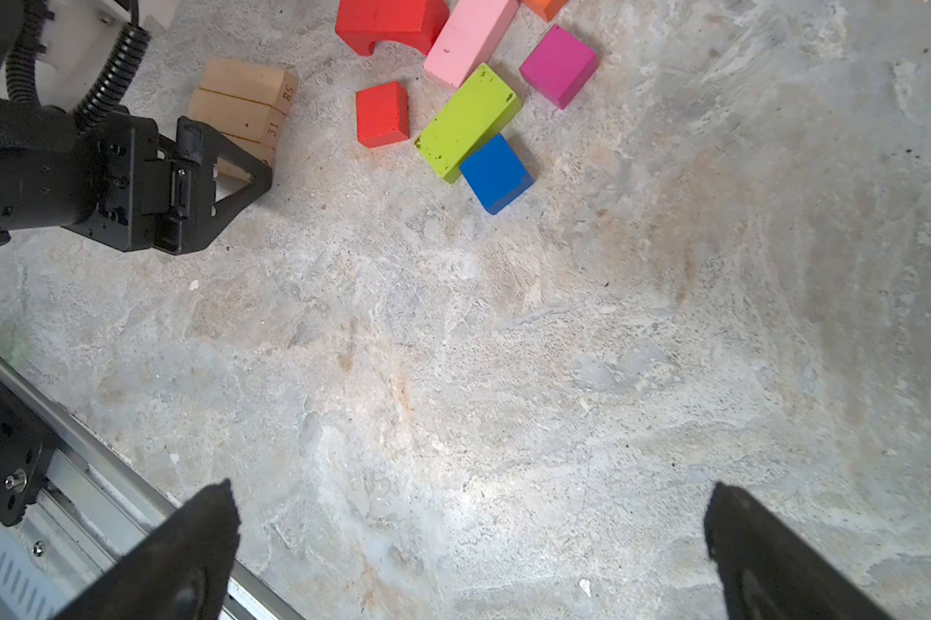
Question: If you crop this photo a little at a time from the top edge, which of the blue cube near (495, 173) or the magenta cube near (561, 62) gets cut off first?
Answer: the magenta cube

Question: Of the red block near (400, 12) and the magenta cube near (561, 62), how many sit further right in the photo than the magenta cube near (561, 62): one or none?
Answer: none

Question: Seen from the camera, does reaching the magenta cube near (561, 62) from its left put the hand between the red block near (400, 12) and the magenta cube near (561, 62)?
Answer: yes

